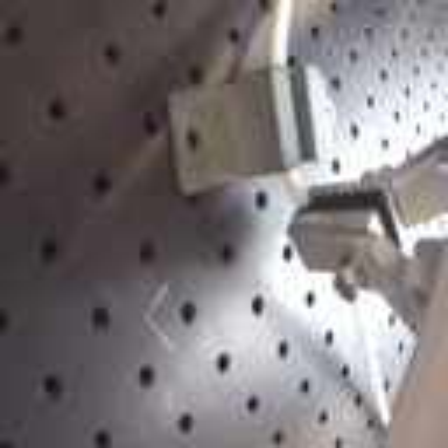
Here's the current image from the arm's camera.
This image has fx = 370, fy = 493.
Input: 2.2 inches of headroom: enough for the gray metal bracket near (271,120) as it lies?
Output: Yes.
